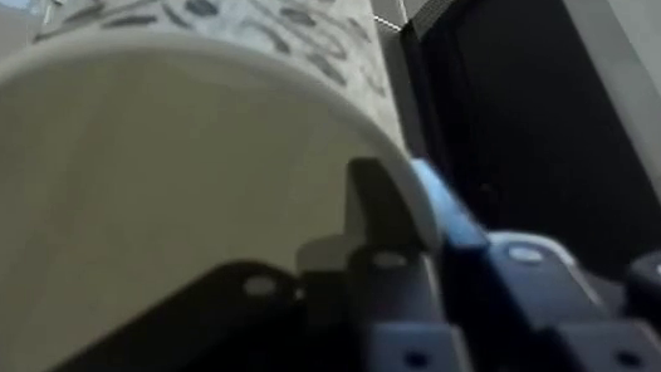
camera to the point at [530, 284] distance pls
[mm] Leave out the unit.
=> 123
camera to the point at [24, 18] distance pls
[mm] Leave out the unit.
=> 675
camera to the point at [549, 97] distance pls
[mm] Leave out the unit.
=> 802
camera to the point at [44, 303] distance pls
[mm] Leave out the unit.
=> 182
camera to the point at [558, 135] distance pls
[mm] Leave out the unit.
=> 778
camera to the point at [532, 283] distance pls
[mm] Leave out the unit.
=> 124
